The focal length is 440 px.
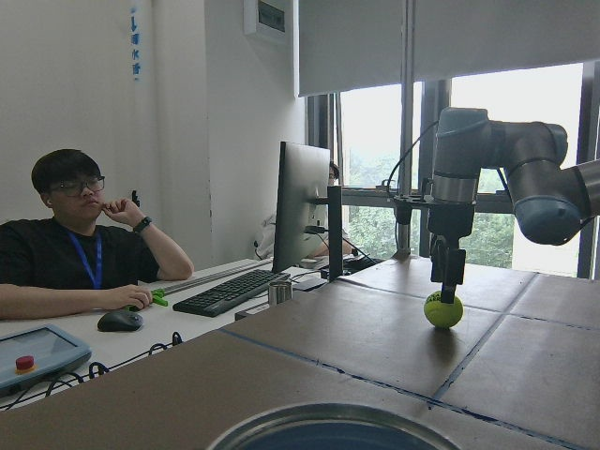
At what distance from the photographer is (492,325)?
79.8 cm

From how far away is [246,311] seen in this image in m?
0.97

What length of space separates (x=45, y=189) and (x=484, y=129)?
3.917 feet

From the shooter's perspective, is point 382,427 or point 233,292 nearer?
point 382,427

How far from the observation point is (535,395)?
55.6 centimetres

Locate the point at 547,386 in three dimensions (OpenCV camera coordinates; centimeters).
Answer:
(32.8, 21.2, 57.8)

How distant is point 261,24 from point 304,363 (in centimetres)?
232.0

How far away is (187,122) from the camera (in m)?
2.36

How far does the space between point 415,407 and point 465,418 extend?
5.7cm

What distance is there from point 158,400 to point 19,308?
0.79 metres

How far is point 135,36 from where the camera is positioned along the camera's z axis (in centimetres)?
236.3

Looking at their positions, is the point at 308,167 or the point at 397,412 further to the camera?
the point at 308,167

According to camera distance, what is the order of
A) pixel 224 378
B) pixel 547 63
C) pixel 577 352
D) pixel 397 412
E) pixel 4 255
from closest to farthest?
pixel 397 412 → pixel 224 378 → pixel 577 352 → pixel 4 255 → pixel 547 63

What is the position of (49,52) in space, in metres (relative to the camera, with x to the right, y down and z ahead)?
(-1.243, -0.865, 2.149)

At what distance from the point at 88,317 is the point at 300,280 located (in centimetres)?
63.9

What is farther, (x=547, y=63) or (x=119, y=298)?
(x=547, y=63)

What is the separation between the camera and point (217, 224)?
240.8 centimetres

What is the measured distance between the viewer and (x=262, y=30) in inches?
99.14

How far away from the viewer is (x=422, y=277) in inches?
45.53

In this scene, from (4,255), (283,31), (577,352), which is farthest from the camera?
(283,31)

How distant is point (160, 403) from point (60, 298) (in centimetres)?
76.8

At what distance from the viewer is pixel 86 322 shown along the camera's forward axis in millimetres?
1109

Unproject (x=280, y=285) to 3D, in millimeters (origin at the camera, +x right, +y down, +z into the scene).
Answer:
(-45, 132, 994)
